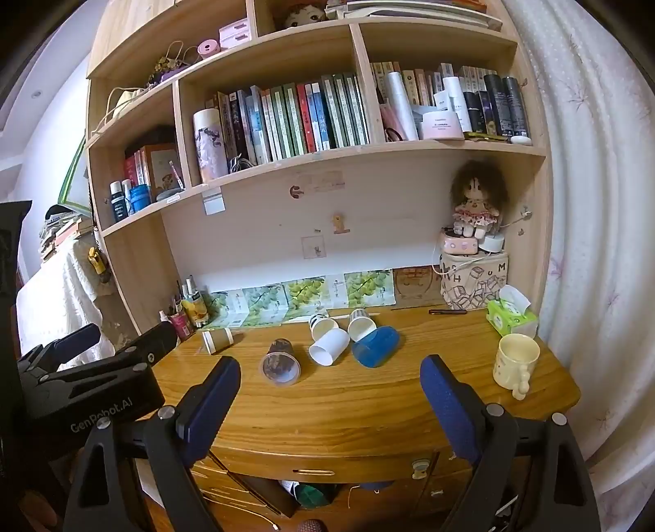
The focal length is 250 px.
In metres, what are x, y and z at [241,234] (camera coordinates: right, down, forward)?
(-0.294, -0.177, 0.777)

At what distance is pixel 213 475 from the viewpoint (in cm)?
50.9

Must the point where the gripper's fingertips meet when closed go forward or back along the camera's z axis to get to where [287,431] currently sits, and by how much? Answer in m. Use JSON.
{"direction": "forward", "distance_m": 0.282}

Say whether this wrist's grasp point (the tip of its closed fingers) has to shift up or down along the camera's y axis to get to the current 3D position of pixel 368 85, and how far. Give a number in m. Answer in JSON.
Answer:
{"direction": "up", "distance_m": 0.394}

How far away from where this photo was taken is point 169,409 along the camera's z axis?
69mm

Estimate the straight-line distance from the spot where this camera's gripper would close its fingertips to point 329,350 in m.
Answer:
0.439

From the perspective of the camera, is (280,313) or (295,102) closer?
(295,102)

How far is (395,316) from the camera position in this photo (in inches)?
28.17

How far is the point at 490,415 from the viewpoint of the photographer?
0.219 feet

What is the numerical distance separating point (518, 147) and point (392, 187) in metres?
0.390

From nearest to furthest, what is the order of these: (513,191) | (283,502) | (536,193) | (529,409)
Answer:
(529,409) → (536,193) → (513,191) → (283,502)

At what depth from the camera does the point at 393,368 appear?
527 millimetres

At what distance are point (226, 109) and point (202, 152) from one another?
16.1cm

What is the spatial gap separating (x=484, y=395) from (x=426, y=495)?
14.26 inches

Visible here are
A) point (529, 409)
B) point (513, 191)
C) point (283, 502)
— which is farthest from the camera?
point (283, 502)

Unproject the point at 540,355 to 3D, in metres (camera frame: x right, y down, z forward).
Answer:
(0.487, 0.155, 0.426)

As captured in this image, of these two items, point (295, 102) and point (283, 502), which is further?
point (283, 502)

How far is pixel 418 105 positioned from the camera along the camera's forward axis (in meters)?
0.436

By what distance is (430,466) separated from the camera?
367 mm

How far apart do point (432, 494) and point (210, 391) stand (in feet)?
2.254

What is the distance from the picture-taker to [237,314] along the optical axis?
0.890 metres

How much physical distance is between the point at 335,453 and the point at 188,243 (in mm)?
818

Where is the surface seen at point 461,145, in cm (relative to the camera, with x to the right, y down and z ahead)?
(23.6, -26.1, 36.1)

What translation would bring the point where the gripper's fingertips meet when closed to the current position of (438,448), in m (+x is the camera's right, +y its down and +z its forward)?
(0.173, 0.225, 0.197)

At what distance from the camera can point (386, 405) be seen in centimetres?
43.5

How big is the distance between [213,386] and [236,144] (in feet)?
1.966

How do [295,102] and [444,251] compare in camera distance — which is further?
[444,251]
